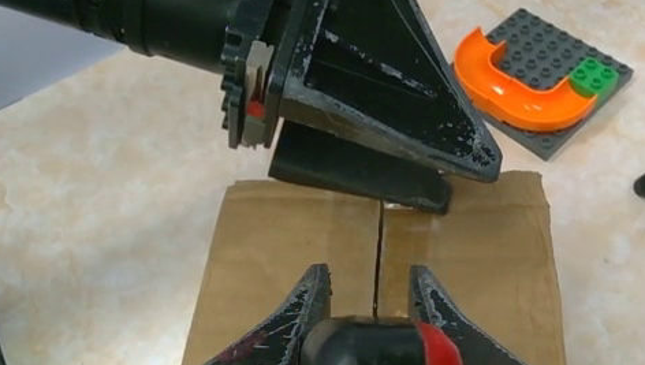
[request] Tell me the distance between the camera and the spot at column 60, row 354.
1. 22.0 centimeters
2. 44.6 centimeters
[reply] 2
[request] Compute the depth of the spot at column 289, row 12 in camera coordinates.
1. 19.4 centimeters
2. 30.3 centimeters
[reply] 1
[request] closer one? the spot at column 189, row 271 / the spot at column 466, row 116
1. the spot at column 189, row 271
2. the spot at column 466, row 116
[reply] 2
[request] Determine whether the spot at column 168, row 328 is positioned farther from the camera than the spot at column 440, row 181.
1. Yes
2. No
[reply] 1
[request] Quick sanity check: the spot at column 371, row 171 more than 12 centimeters out from the camera?
1. Yes
2. No
[reply] 1
[request] Measure the straight-line distance from the spot at column 440, row 181 to the spot at column 168, row 328.
1. 13.6 centimeters
2. 27.2 centimeters
3. 54.5 centimeters
[reply] 2
